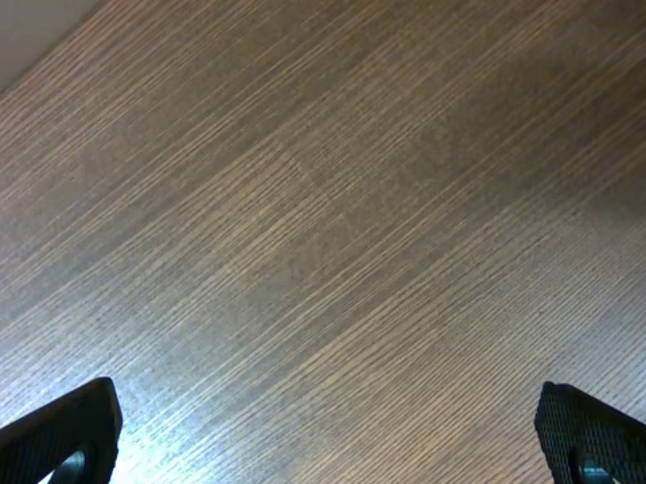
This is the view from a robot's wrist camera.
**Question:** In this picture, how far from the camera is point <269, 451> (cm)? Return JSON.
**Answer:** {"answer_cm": 25.1}

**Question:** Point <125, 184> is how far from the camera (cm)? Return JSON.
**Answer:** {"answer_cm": 26.9}

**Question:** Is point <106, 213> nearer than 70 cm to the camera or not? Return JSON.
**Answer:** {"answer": true}

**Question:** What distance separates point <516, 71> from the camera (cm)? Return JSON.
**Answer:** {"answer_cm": 24.8}

